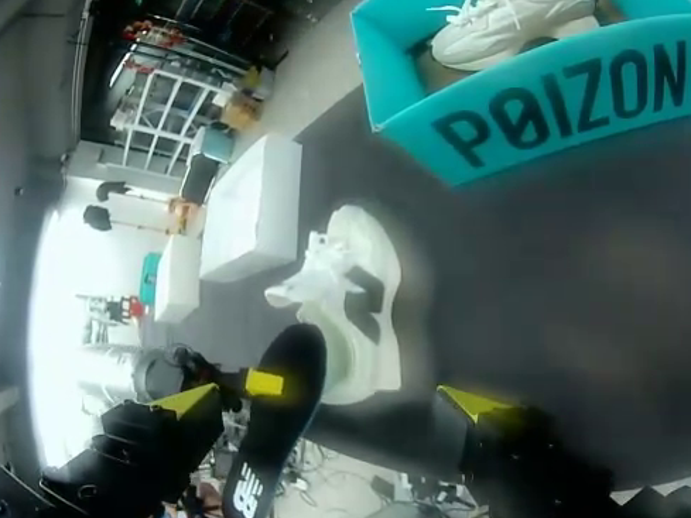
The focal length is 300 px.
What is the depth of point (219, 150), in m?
3.331
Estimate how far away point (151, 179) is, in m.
4.086
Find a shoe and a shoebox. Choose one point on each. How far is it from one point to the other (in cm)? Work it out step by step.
Shoe: pixel (345, 285), depth ≈ 38.0 cm
Shoebox: pixel (527, 109), depth ≈ 19.7 cm
Gap in the image plane ≈ 23.2 cm
Depth gap = 38.0 - 19.7 = 18.3 cm
Total distance = √(gap in the image plane² + depth gap²) = √(23.2² + 18.3²) = 29.5 cm
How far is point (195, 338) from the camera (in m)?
1.138
